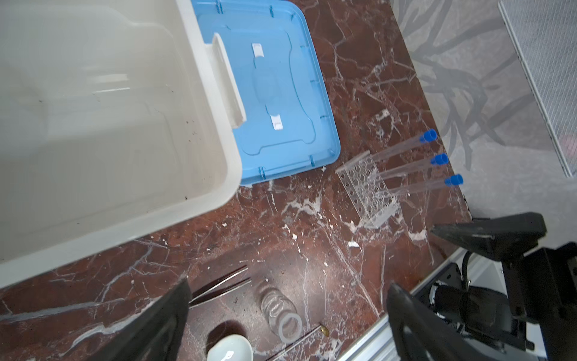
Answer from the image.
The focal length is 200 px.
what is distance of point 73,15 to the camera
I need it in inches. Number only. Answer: 8.0
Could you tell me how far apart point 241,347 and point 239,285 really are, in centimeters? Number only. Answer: 8.1
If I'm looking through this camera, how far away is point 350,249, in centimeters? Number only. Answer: 41.5
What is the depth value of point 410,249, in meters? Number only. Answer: 0.474
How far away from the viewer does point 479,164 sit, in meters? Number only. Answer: 0.585
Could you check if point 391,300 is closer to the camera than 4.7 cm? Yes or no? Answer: no
